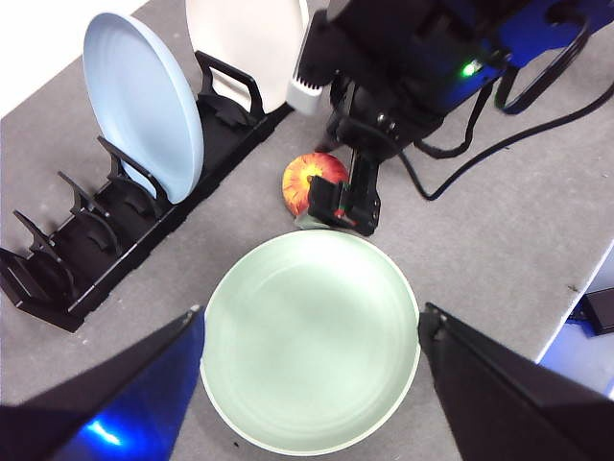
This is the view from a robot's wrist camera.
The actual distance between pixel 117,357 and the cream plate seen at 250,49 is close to 505 mm.
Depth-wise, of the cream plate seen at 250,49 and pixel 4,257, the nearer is pixel 4,257.
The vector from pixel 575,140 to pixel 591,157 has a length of 26 mm.
